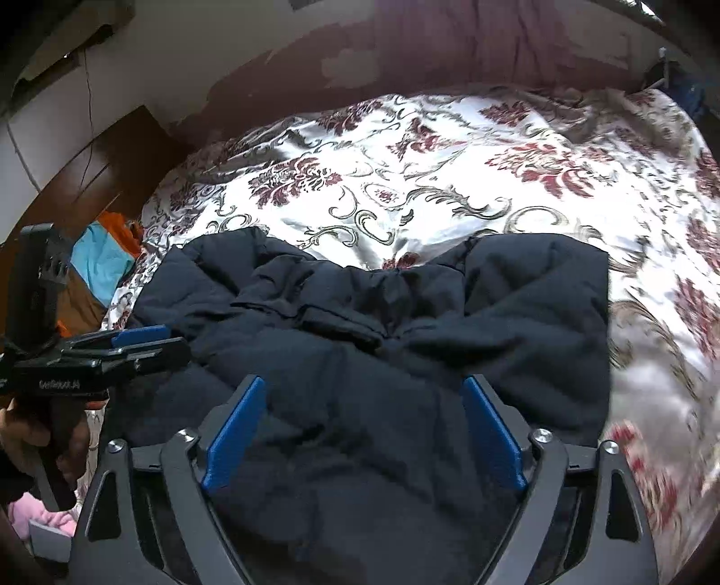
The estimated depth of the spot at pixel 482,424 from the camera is 3.5 inches.
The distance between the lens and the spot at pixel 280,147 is 27.7 inches.
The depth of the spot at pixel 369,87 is 30.2 inches.
